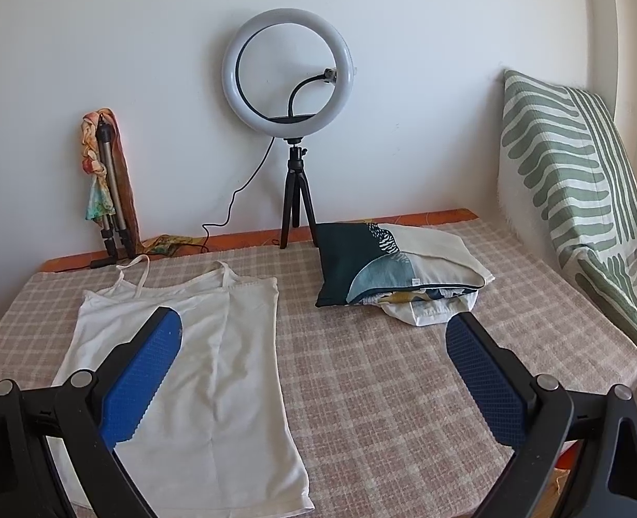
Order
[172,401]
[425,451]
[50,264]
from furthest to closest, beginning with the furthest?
[50,264]
[172,401]
[425,451]

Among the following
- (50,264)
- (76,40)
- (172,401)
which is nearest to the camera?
(172,401)

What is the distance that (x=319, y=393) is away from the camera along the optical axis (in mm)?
374

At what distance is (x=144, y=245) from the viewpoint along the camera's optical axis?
0.658 metres

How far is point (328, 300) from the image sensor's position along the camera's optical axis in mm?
468

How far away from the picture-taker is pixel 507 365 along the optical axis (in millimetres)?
78

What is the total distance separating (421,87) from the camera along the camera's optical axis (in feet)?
2.091

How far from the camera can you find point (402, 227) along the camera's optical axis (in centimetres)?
61.0

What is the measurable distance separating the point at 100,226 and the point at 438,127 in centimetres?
86.6

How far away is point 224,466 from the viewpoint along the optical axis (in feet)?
0.921

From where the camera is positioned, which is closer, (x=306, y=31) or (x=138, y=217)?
(x=306, y=31)

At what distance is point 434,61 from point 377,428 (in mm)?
735

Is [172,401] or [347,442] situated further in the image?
[172,401]

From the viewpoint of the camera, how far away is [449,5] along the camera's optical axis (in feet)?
1.739

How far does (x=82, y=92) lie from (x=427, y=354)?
2.648ft

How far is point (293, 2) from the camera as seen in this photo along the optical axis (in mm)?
482

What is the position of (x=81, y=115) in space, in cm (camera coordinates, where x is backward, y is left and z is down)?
(-49.5, 51.2, -29.1)

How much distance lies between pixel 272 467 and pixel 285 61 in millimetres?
671

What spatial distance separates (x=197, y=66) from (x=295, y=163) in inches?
11.29

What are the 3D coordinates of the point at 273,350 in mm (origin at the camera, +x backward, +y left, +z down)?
(-428, 61, 128)

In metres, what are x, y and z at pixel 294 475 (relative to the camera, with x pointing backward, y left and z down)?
(-0.279, 0.023, 0.230)

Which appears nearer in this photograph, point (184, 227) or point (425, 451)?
point (425, 451)

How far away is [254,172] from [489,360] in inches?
25.65
